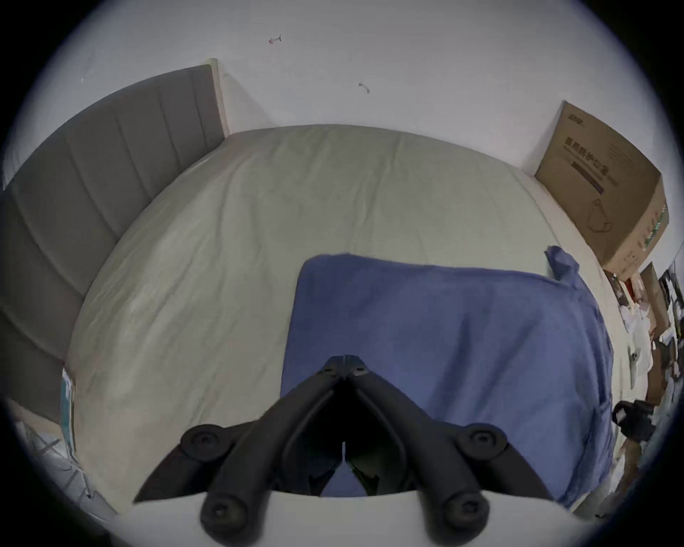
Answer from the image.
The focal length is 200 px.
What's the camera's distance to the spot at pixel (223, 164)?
43.7 centimeters

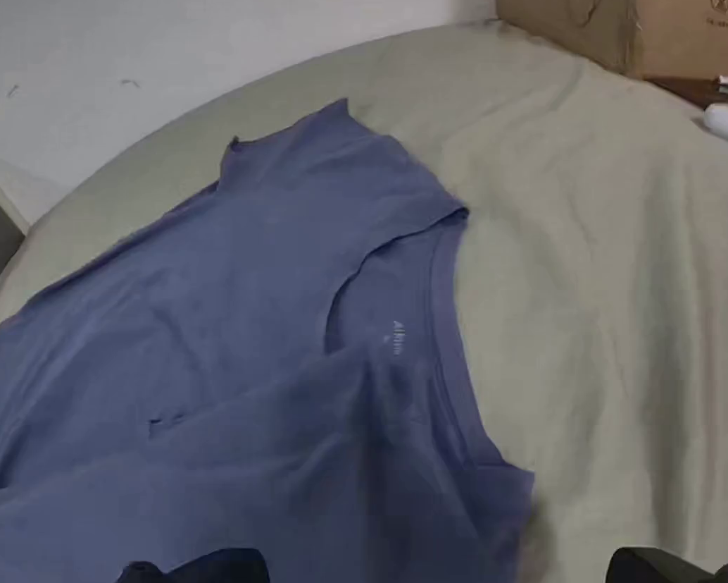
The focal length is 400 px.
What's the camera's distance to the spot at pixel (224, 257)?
33.5 centimeters

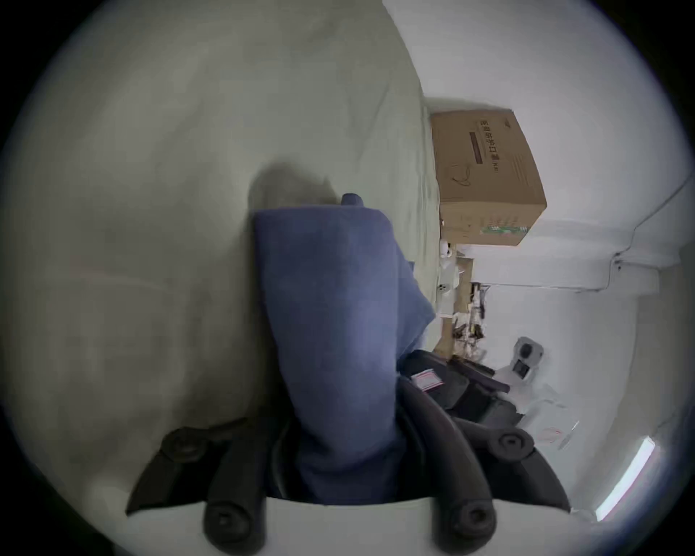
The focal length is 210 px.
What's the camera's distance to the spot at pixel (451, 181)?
73.7 centimeters

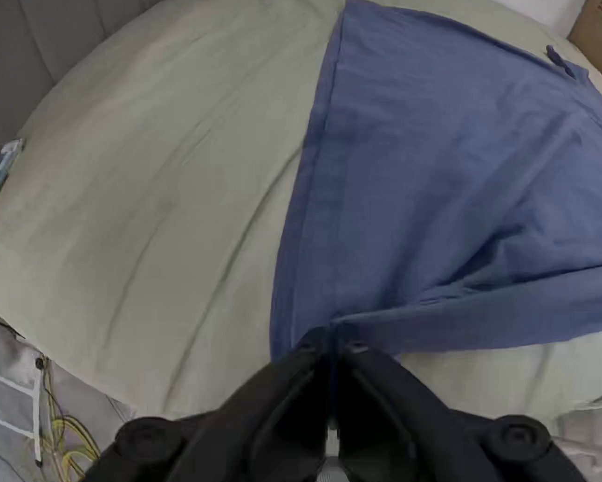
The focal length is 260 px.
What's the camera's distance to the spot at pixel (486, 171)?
16.2 centimeters

